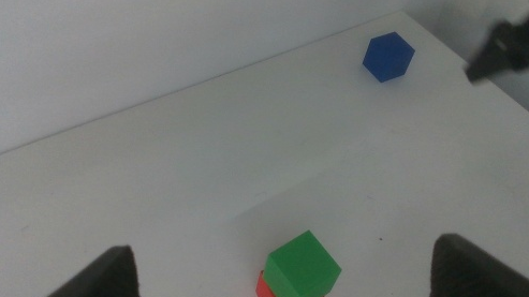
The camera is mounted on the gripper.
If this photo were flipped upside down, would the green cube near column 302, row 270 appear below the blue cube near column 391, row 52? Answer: no
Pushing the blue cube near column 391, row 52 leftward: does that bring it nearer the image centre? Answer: yes
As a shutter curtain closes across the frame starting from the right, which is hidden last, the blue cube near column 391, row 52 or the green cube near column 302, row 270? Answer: the green cube
